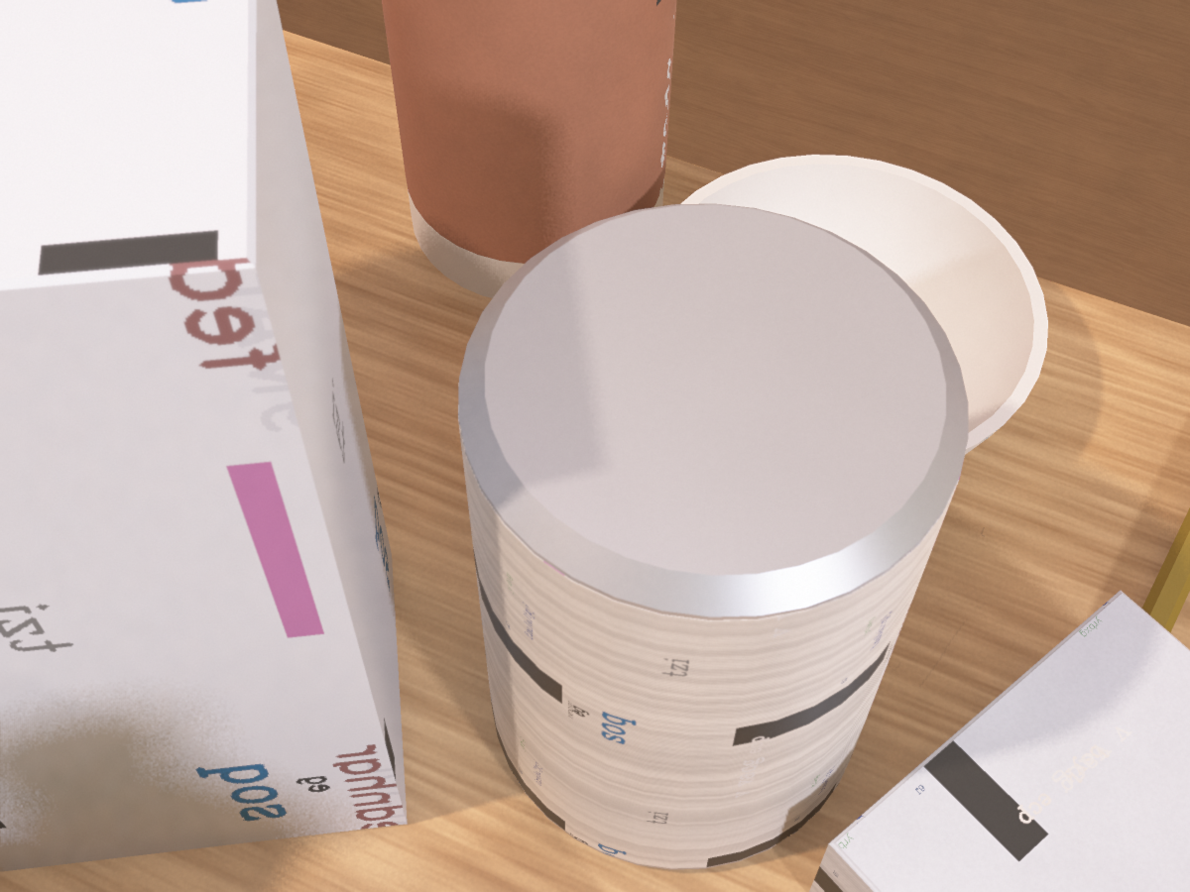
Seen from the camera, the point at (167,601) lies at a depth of 20.7 centimeters.
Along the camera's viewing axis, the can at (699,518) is 20.0 centimeters out.
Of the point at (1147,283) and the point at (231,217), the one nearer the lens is the point at (231,217).
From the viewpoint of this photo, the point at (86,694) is 22.7 centimeters away.
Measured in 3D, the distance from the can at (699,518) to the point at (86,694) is 9.9 centimeters.
